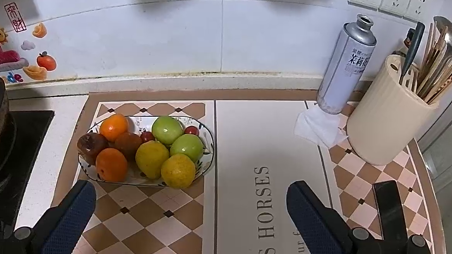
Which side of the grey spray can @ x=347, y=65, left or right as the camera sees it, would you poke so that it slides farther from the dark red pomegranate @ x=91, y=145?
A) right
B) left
B)

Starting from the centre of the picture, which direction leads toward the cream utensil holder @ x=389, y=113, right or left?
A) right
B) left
A)

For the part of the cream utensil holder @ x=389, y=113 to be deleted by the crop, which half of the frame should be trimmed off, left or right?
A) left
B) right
B)

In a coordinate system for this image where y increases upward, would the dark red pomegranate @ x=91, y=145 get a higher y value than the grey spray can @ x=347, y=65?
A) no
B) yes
A)

